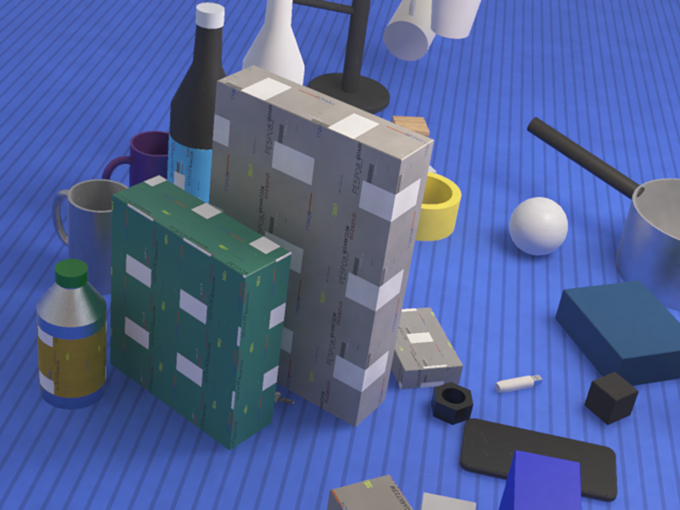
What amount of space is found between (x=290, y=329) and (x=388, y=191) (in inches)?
8.38

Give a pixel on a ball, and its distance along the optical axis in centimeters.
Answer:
[538, 226], 137.5 centimeters

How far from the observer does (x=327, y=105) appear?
3.321ft

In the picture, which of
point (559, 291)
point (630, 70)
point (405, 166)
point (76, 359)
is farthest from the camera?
point (630, 70)

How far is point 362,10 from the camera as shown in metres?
1.653

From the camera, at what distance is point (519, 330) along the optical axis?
128.2cm

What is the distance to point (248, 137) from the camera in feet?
3.392

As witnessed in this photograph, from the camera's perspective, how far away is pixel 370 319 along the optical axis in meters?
1.038

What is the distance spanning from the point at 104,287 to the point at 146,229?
0.241 m

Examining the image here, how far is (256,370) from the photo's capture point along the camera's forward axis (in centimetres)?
103.1

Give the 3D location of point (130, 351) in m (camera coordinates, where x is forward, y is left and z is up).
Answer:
(1.110, 0.209, -0.096)

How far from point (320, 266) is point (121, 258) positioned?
19.1 centimetres

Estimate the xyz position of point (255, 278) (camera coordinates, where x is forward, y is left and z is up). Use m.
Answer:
(0.962, 0.073, -0.020)

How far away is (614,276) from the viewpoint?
1.403 m

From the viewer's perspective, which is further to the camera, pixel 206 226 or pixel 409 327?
pixel 409 327

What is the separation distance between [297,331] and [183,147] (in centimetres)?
27.5

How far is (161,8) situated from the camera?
1958 millimetres

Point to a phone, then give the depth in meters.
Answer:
[501,441], 1.106 meters

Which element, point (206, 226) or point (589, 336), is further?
point (589, 336)
